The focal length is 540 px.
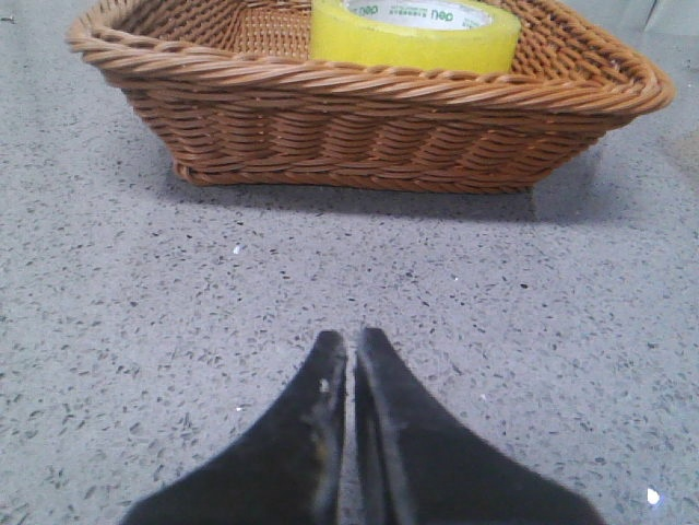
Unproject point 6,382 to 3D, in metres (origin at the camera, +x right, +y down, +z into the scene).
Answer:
(-0.098, 0.040, 0.155)

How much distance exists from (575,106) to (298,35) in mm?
263

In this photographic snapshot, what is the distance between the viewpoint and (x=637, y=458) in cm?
15.4

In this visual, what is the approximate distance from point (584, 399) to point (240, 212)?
0.150 m

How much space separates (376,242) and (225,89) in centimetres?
8.4

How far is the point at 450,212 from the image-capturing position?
250mm

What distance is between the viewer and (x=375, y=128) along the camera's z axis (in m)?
0.216

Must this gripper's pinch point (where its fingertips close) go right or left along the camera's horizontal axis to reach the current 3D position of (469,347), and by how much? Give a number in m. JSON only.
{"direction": "right", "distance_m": 0.041}

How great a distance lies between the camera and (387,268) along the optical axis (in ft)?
0.697

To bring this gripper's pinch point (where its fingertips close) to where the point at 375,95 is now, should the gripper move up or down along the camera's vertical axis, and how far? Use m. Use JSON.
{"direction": "up", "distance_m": 0.085}

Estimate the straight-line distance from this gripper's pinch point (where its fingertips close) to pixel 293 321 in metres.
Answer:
0.071

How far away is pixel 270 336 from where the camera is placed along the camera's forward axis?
178 mm

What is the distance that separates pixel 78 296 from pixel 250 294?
0.188ft

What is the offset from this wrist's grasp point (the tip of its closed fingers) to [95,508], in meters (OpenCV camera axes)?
(-0.060, 0.030, 0.013)

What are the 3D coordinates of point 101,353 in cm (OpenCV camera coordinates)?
(-7.6, 3.4, 16.6)

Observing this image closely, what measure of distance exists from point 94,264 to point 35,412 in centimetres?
6.4

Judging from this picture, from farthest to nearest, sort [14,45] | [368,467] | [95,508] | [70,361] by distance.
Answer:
[14,45], [70,361], [95,508], [368,467]

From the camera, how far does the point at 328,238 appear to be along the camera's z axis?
22.5 cm

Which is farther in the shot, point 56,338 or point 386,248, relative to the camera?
point 386,248

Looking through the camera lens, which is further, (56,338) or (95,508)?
(56,338)

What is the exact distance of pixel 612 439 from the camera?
0.158 metres

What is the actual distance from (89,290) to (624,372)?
0.183 metres

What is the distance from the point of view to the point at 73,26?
205mm

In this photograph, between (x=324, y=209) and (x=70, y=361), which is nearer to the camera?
(x=70, y=361)

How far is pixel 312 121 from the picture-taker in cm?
21.2

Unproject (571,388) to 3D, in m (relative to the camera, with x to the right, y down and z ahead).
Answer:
(0.070, 0.047, 0.172)

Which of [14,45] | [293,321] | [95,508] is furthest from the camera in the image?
[14,45]
